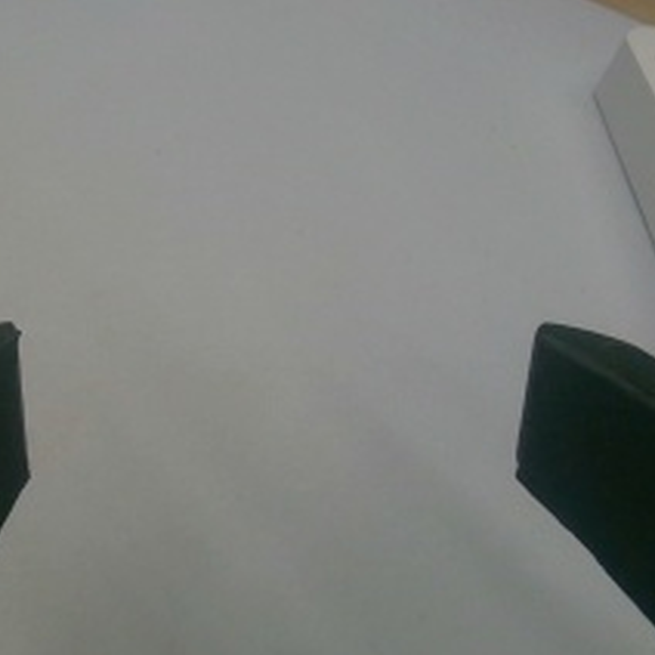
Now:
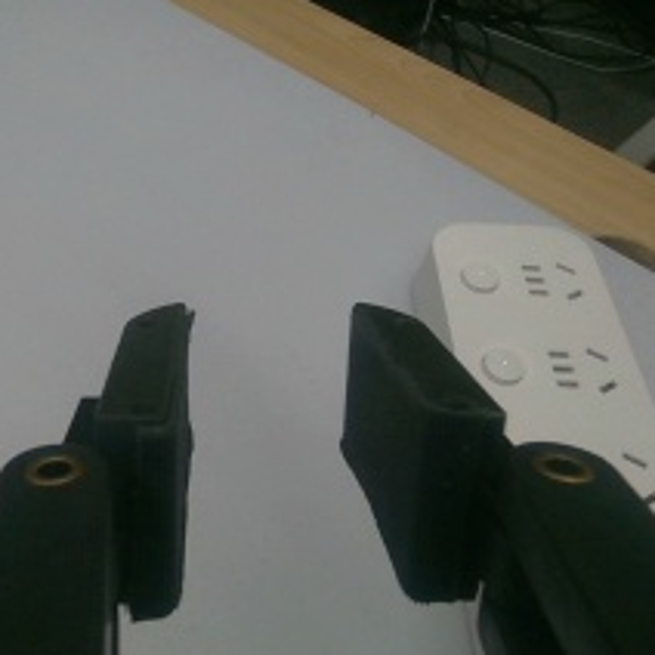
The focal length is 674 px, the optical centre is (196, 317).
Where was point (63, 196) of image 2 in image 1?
[271, 15]
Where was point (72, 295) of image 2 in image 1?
[290, 75]
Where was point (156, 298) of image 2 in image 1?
[364, 82]
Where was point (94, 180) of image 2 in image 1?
[296, 8]
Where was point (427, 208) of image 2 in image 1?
[601, 42]
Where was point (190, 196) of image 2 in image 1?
[383, 22]
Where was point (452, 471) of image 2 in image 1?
on the gripper
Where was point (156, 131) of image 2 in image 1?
out of view
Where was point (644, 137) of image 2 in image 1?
out of view
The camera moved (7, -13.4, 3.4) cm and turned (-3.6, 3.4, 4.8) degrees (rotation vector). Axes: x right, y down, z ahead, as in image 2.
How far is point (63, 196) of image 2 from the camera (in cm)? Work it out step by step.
Same point in image 1: (271, 15)
Lens distortion: small
Corrected for the turn = (271, 15) rotated by (3.6, -3.4, -4.8) degrees = (204, -40)
Disparity in y = -40 − 196 = -236 px
Pixels from centre = -40 − 317 = -357 px
Depth = (focal length × move down − pixels from centre × move ahead) ÷ disparity = (674 × (-13.4) − (-357) × 3.4) ÷ (-236) = (-9031.6 − (-1213.8)) ÷ (-236) = -7817.8 ÷ (-236) = 33.1 cm
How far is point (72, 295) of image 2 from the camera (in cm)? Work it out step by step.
Same point in image 1: (290, 75)
Lens distortion: small
Corrected for the turn = (290, 75) rotated by (3.6, -3.4, -4.8) degrees = (229, 22)
Disparity in y = 22 − 295 = -273 px
Pixels from centre = 22 − 317 = -295 px
Depth = (focal length × move down − pixels from centre × move ahead) ÷ disparity = (674 × (-13.4) − (-295) × 3.4) ÷ (-273) = (-9031.6 − (-1003)) ÷ (-273) = -8028.6 ÷ (-273) = 29.4 cm
